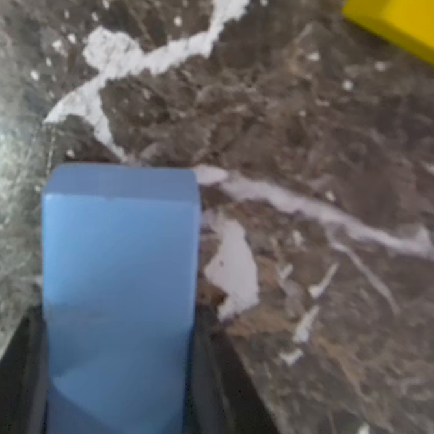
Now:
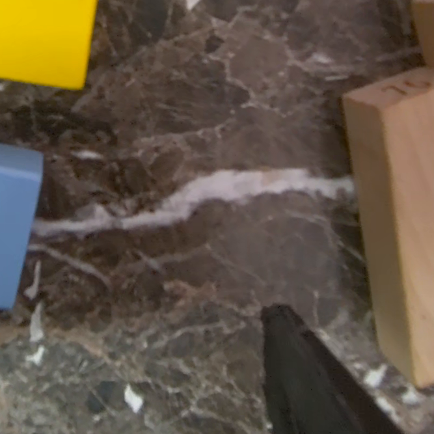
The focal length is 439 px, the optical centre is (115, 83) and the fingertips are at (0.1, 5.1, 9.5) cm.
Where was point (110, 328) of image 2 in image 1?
[376, 361]
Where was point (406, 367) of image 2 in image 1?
out of view
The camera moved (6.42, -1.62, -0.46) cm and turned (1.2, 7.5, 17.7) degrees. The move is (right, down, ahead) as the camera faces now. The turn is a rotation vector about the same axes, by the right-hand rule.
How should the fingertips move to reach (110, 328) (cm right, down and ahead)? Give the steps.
Match in image 1: (376, 361)
Lens distortion: small
With the camera's turn undone = (376, 361) rotated by (-1.2, -7.5, -17.7) degrees = (373, 274)
Shift in x = 373 - 110 = 263 px
Pixels from centre = 373 - 115 = 258 px
Depth = (focal length * move right - pixels from centre * move ahead) / shift = (439 * 6.42 - 258 * (-0.46)) / 263 = (2818.38 - (-118.68)) / 263 = 2937.06 / 263 = 11.2 cm
Right of the camera: about -0.1 cm
Down from the camera: about 5.8 cm
Offset = (right, down, depth) - fingertips = (-0.1, 5.8, 11.2) - (0.1, 5.1, 9.5) = (-0.2, 0.7, 1.7) cm
Would the fingertips close on that exact spot? maybe
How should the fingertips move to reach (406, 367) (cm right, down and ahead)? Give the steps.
Match in image 1: out of view, so can't triangulate
Estimated depth: about 11.8 cm
Right of the camera: about 7.9 cm
Down from the camera: about 7.1 cm
Offset = (right, down, depth) - fingertips = (7.9, 7.1, 11.8) - (0.1, 5.1, 9.5) = (7.8, 2.0, 2.3) cm
Would the fingertips close on that exact spot? no
